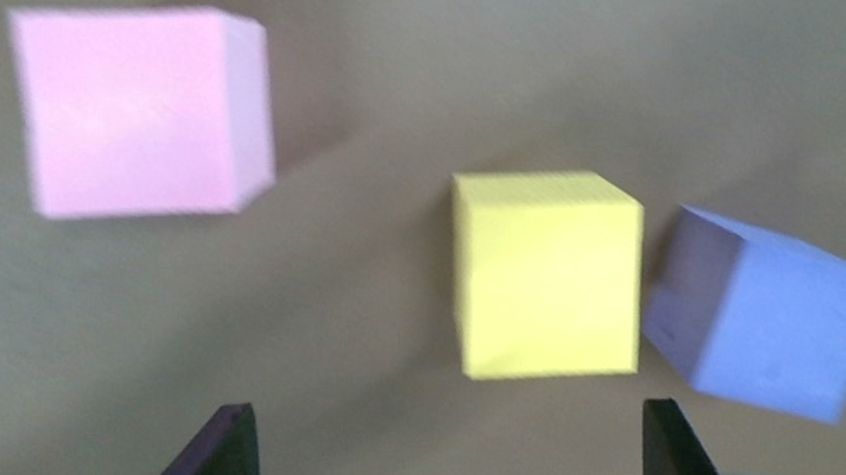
**Question:** How far is the purple block located at (767, 308) from me, looking through this camera in centimeters?
**Answer:** 23.6

**Question:** How far away is the loose pink block located at (135, 109) from the hand's fingertips in centimeters?
**Answer:** 13.1

**Question:** After going 13 cm forward, am I still short of the loose yellow block located at (544, 269)?
**Answer:** No

**Question:** Where do I need to move, side to side and up and down, to be pointing at the purple block located at (767, 308) in centimeters?
**Answer:** right 11.1 and up 0.3

**Question:** State the up/down offset of the loose yellow block located at (544, 269) from the gripper's pointing line in the end effector's frame. Answer in centimeters.
**Answer:** up 2.1

**Question:** Is the loose yellow block located at (544, 269) sitting left or right of the fingertips?
**Answer:** right

